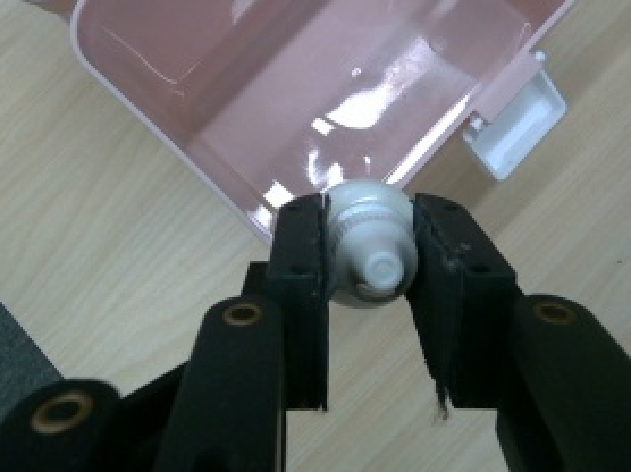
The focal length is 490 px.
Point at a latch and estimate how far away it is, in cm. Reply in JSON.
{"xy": [516, 125], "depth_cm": 20.8}
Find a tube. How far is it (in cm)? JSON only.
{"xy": [371, 253], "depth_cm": 9.3}
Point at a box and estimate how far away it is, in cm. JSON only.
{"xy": [189, 87], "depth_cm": 31.8}
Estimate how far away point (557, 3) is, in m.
0.279
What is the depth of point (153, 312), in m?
0.318
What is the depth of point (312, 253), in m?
0.084
